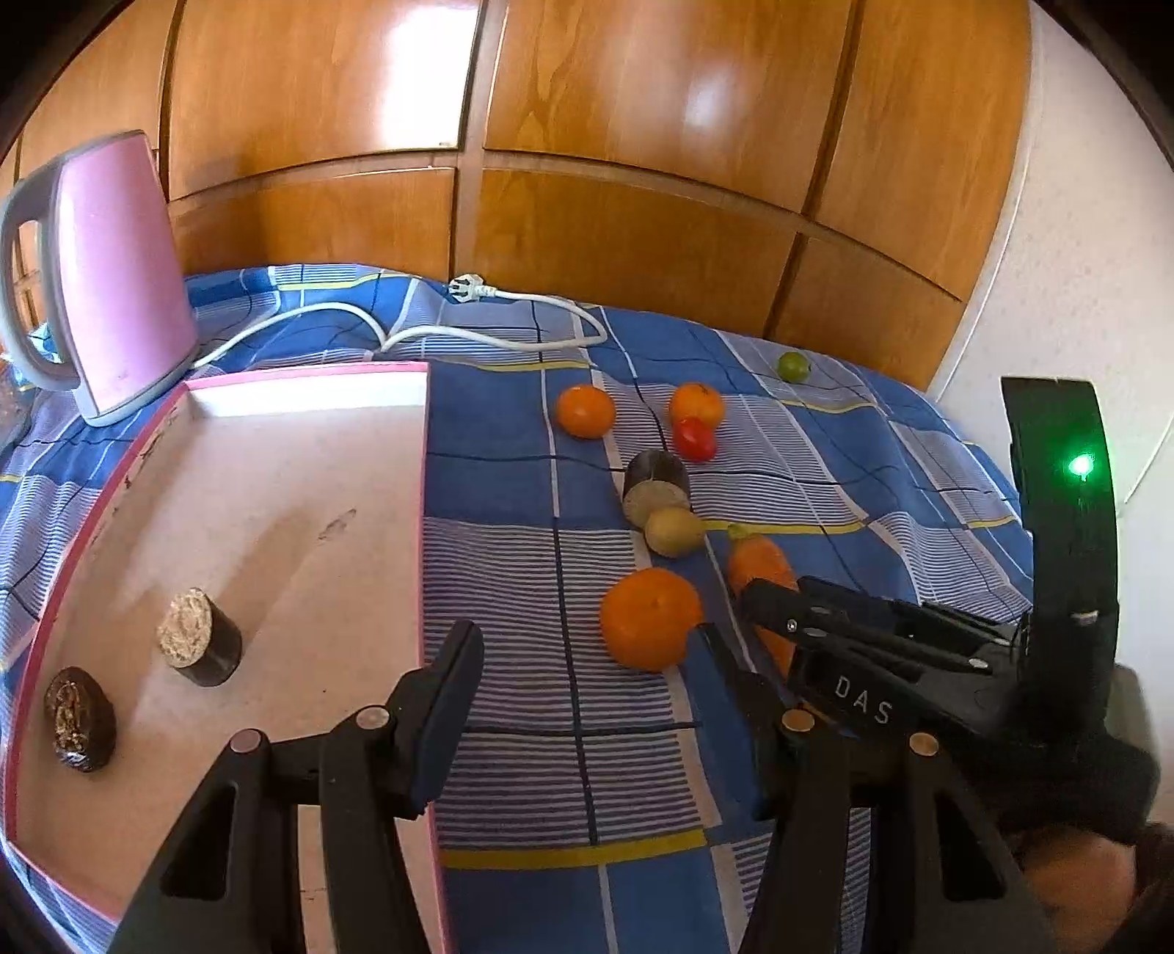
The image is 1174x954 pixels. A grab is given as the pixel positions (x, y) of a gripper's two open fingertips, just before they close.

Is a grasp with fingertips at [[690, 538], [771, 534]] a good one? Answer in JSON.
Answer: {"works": false, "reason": "finger_hits_object"}

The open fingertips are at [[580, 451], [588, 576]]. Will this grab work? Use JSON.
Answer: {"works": false, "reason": "misses"}

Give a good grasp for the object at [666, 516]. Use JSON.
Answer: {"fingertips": [[603, 514], [701, 510]]}

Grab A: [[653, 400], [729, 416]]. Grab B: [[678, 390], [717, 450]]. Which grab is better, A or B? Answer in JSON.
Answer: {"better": "A", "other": "slips"}

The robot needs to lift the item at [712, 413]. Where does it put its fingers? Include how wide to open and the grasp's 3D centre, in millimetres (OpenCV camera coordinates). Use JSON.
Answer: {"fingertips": [[649, 417], [740, 426]], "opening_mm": 71, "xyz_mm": [78, -62, 299]}

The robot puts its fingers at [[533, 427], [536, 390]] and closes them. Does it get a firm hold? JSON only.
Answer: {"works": false, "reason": "misses"}

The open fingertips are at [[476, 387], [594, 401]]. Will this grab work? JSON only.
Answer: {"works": false, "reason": "slips"}

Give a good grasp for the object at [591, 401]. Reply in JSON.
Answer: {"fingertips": [[524, 404], [645, 420]]}

